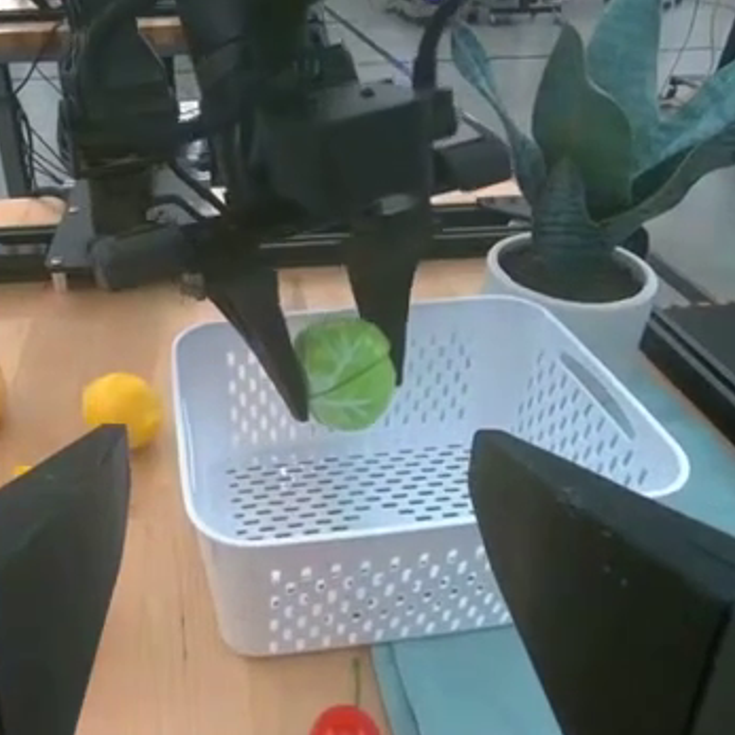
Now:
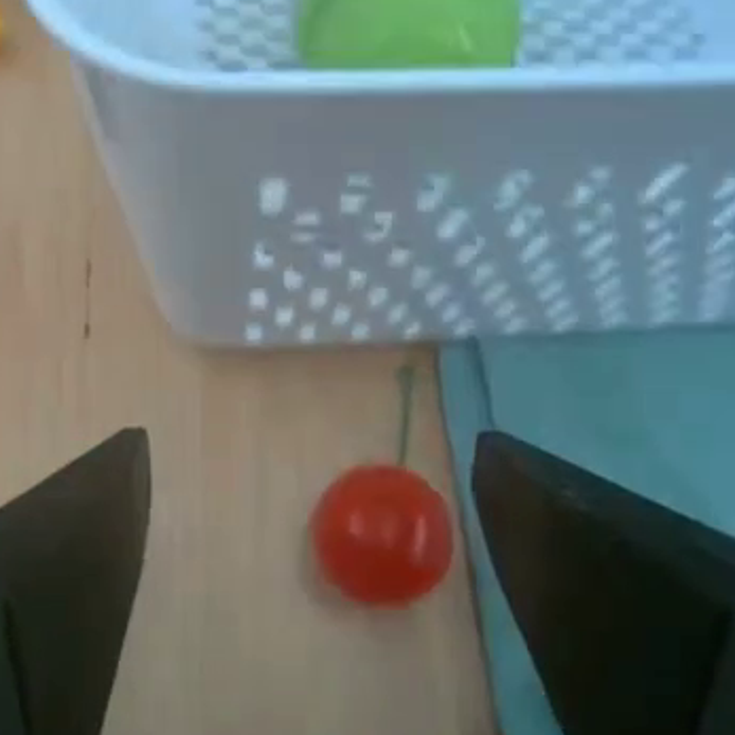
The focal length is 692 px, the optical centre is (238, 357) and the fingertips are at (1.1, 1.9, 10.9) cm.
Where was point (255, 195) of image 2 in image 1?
[268, 577]
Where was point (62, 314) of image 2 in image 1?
[171, 646]
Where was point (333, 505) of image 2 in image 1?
[319, 726]
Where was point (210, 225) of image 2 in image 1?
[251, 592]
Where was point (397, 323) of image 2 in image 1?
[343, 633]
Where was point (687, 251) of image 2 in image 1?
[471, 590]
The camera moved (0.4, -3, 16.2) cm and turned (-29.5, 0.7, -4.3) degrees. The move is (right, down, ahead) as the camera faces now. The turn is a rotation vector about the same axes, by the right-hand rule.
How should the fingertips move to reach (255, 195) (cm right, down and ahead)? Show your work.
Same point in image 1: (268, 577)
Lens distortion: small, but the point shifts too little to triangulate reliably
Depth by eye ≈ 9.5 cm
Right of the camera = (x − centre x) × depth ÷ focal length = (255 − 238) × 9.5 ÷ 692 = 0.2 cm
Down from the camera = (y − centre y) × depth ÷ focal length = (195 − 357) × 9.5 ÷ 692 = -2.2 cm
Offset = (right, down, depth) − fingertips = (0.2, -2.2, 9.5) − (1.1, 1.9, 10.9) = (-0.9, -4.1, -1.4) cm
Between the fingers? no
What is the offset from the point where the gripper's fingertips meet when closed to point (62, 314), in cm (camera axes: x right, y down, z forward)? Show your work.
Same point in image 1: (171, 646)
Lens distortion: small
With the camera's turn undone = (171, 646) rotated by (29.5, -0.7, 4.3) degrees = (160, 269)
Shift in x = 160 − 62 = 98 px
Pixels from centre = 160 − 238 = -78 px
Depth = (focal length × move right − pixels from centre × move ahead) ÷ shift = (692 × 0.4 − (-78) × 16.2) ÷ 98 = (276.8 − (-1263.6)) ÷ 98 = 1540.4 ÷ 98 = 15.7 cm
Right of the camera = (x − centre x) × depth ÷ focal length = (62 − 238) × 15.7 ÷ 692 = -4.0 cm
Down from the camera = (y − centre y) × depth ÷ focal length = (314 − 357) × 15.7 ÷ 692 = -1.0 cm
Offset = (right, down, depth) − fingertips = (-4.0, -1.0, 15.7) − (1.1, 1.9, 10.9) = (-5.1, -2.9, 4.8) cm
Between the fingers? no
